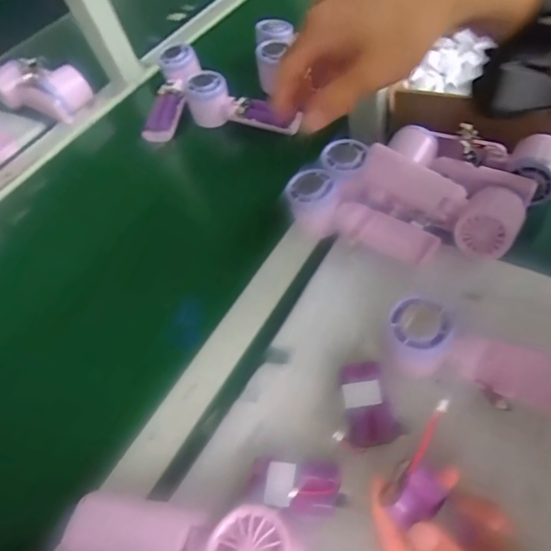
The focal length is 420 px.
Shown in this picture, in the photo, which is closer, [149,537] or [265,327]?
[149,537]

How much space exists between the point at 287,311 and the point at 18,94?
58.1 cm

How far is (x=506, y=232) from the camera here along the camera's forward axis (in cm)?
36.5

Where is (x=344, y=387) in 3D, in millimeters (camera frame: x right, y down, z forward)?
(59, 93, 331)

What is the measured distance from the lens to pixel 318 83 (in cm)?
28.3

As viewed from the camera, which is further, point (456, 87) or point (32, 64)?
point (32, 64)

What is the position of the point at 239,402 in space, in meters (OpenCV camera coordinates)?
(-0.028, 0.113, 0.366)

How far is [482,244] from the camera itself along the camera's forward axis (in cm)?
38.2

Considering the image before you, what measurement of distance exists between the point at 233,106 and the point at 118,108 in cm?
23.6

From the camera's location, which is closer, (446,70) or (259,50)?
(446,70)

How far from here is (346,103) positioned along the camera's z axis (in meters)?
0.286

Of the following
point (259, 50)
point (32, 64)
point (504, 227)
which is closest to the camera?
point (504, 227)

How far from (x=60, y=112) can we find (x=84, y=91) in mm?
49

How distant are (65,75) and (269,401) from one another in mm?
593

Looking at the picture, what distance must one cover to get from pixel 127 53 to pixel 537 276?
0.674 metres

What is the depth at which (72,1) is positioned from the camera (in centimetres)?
65.4

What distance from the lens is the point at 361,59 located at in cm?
26.0

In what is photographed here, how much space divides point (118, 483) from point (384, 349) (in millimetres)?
241

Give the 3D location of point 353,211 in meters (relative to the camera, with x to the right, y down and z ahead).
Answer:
(0.084, -0.065, 0.429)

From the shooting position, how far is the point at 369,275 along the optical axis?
1.307 ft

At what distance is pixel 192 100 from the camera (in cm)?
61.3

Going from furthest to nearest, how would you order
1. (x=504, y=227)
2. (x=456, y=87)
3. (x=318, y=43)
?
(x=456, y=87) → (x=504, y=227) → (x=318, y=43)

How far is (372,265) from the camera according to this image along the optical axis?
404mm
